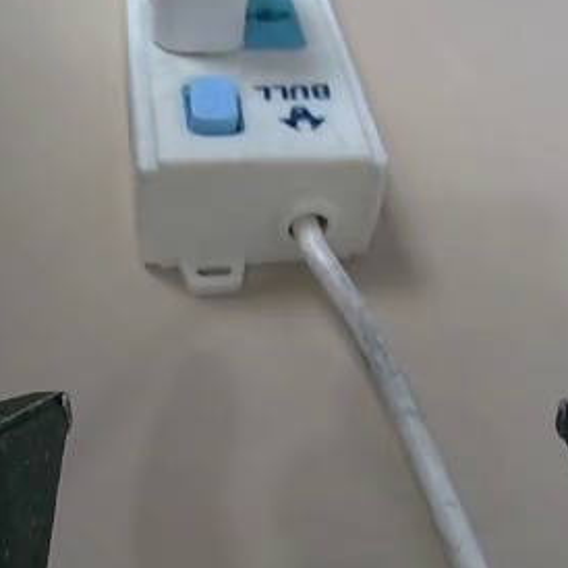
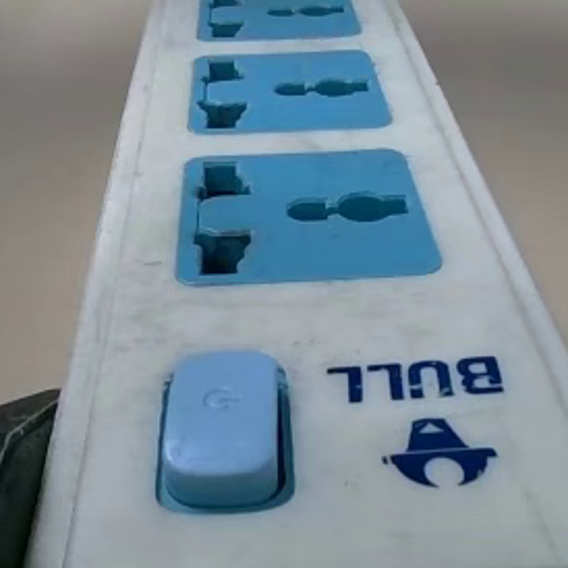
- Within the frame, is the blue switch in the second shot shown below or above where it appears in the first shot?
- Below
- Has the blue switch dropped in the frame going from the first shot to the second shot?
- Yes
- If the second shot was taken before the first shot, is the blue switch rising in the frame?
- Yes
